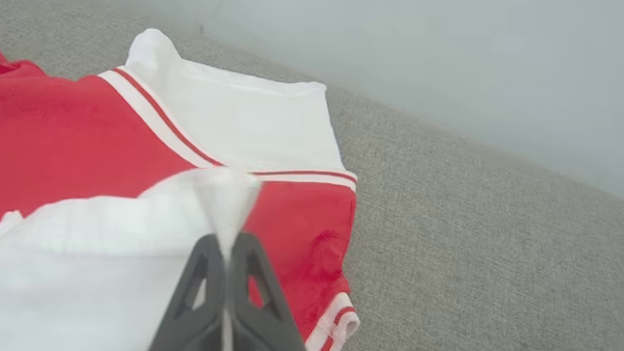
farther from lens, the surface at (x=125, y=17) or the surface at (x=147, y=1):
The surface at (x=147, y=1).
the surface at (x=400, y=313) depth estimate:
227 mm.
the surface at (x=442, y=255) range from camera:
261 mm.
